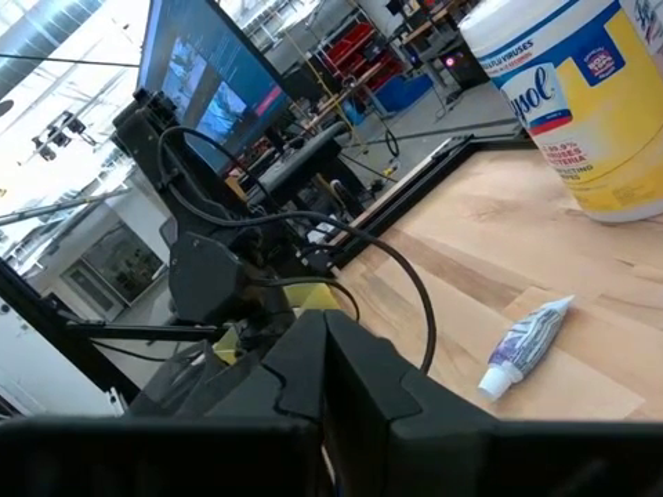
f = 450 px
What is the forward (approach-axis) distance from the jaw tips to the tube at pixel <524, 345>?
18.3 centimeters.
How far is the tube at pixel <524, 345> displaced vertically from the end effector's aim, in the end effector frame?
Down 12.2 centimeters.
How much lateral travel brings the tool tip in line with the tube at pixel <524, 345>?
Right 16.6 centimeters.
